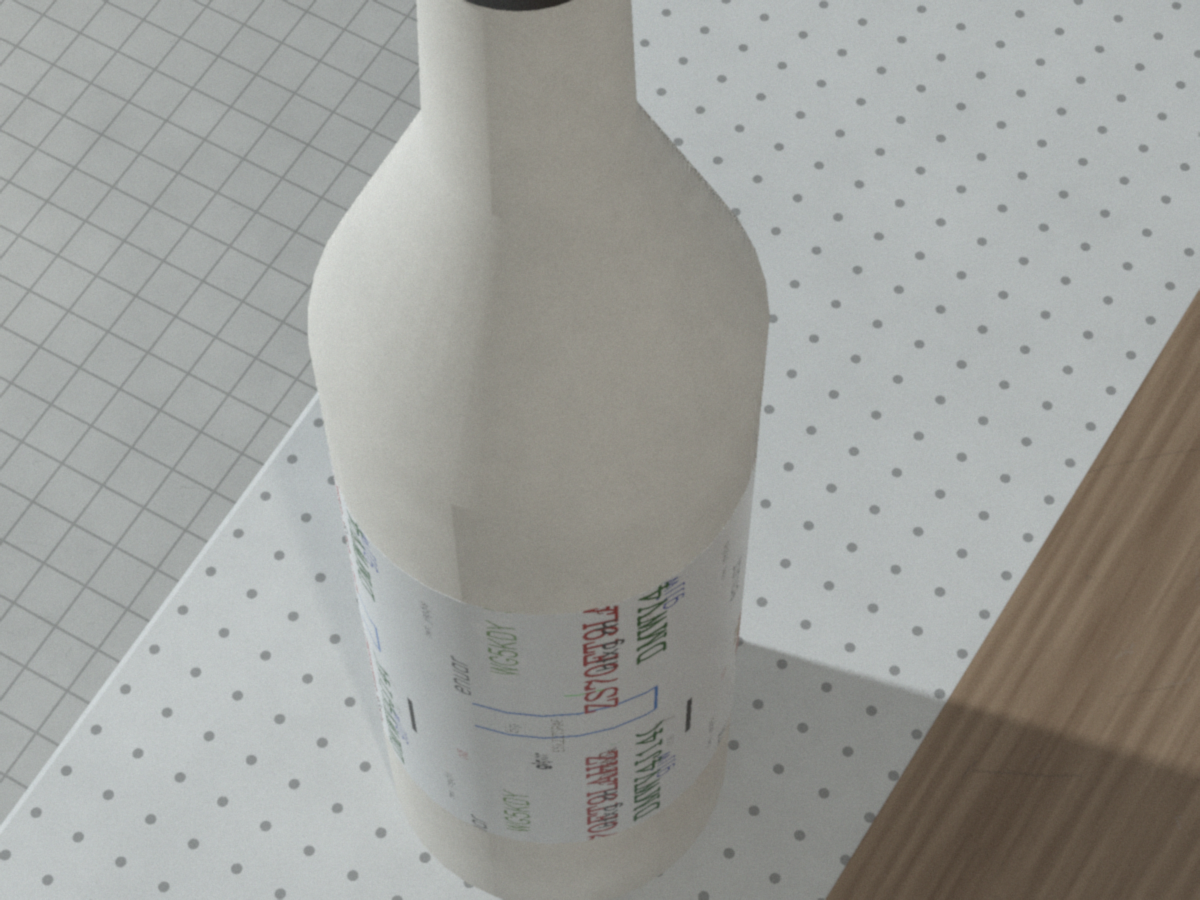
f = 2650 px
Along the viewing direction, how far away is point [720, 726], in cm? Tell me briefly.
Around 54.8 cm.
Estimate how far from the lens point [408, 791] is. Answer in cm. Tell me briefly.
Roughly 56.7 cm.
the depth at point [549, 714], in cm? Tell me briefly.
That's 48.7 cm.
Which of point [346, 192] and point [566, 236] is the camera farther from? Tell me briefly.
Looks like point [346, 192].
